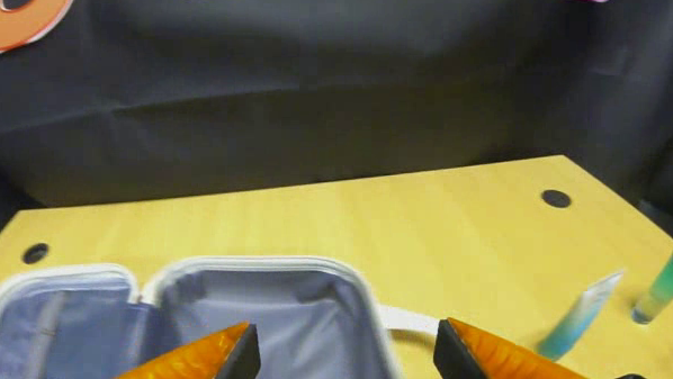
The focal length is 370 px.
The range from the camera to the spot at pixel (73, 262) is 0.391 m.
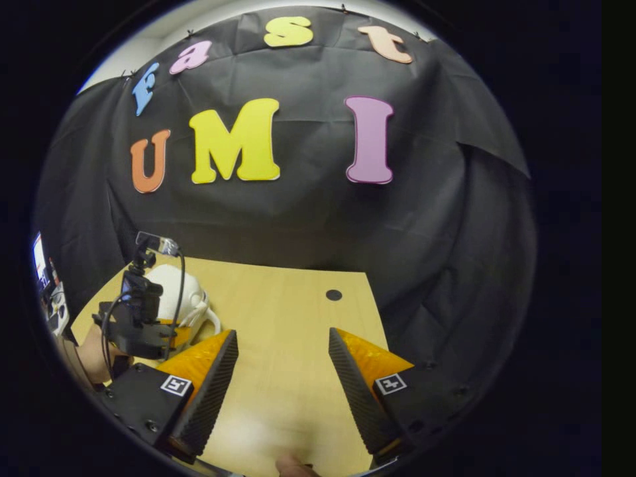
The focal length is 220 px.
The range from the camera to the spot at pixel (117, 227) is 0.852 m.
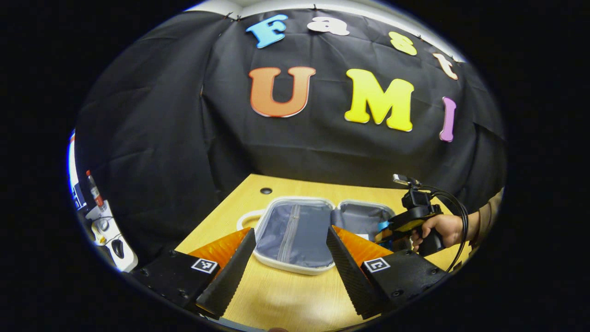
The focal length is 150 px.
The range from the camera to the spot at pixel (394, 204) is 0.513 m.
